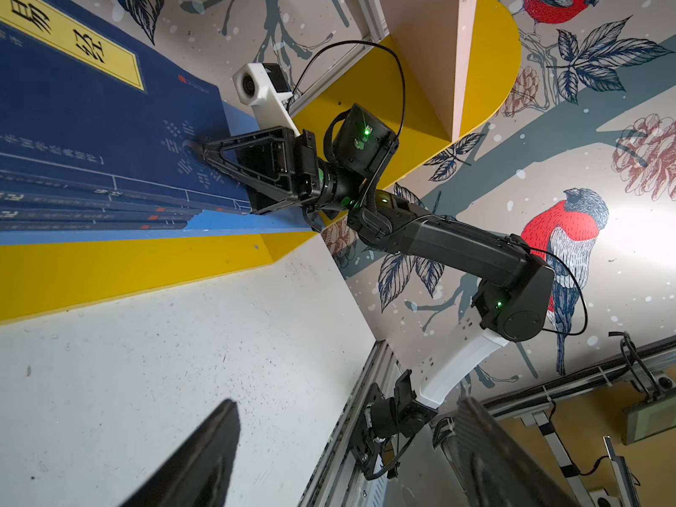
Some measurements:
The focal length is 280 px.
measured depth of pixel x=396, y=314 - 88.2 cm
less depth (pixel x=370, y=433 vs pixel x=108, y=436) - Pixel x=108, y=436
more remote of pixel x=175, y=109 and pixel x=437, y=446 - Pixel x=437, y=446
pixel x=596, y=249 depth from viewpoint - 67.3 cm
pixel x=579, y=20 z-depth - 61.9 cm
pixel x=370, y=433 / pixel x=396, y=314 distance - 36.8 cm
